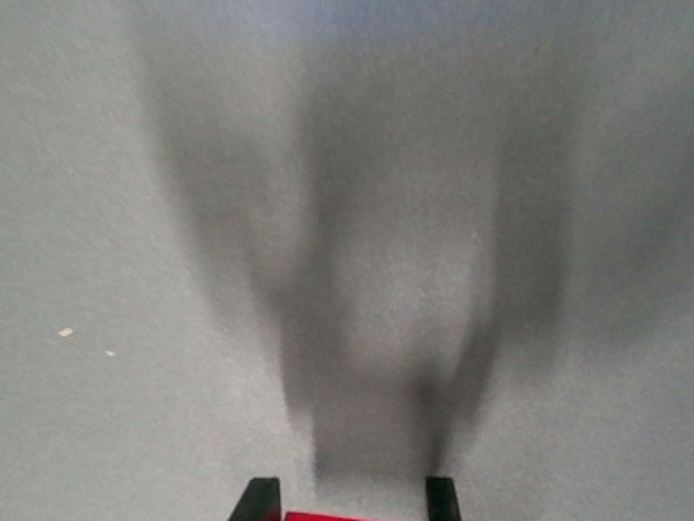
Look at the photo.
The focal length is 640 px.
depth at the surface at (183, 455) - 180 millimetres
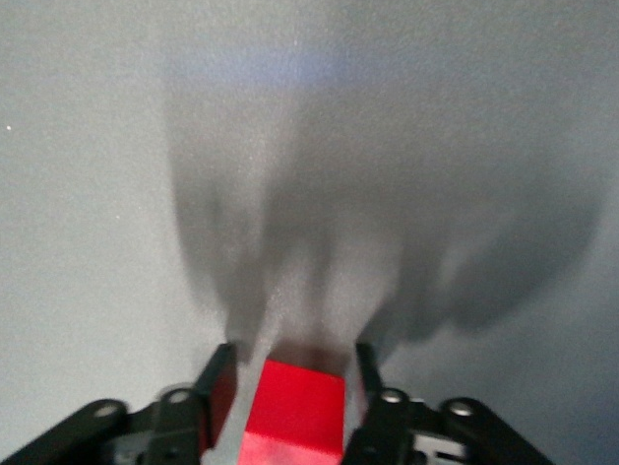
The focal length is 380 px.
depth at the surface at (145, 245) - 139 millimetres
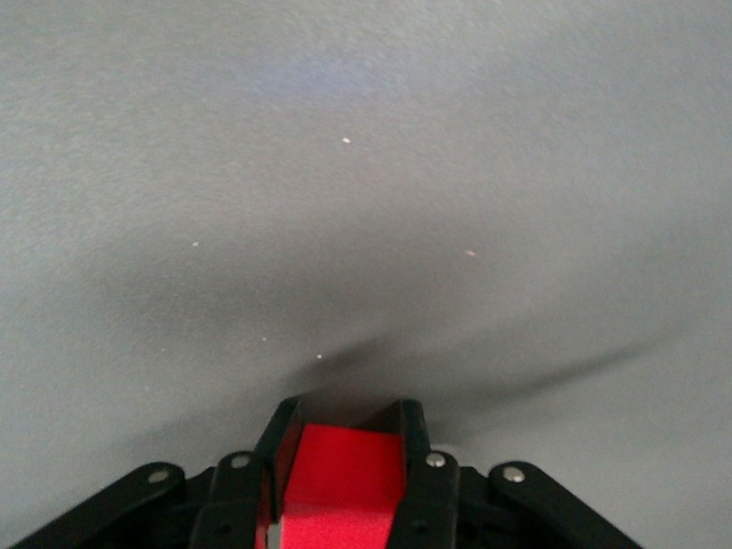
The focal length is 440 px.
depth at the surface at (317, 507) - 120 millimetres
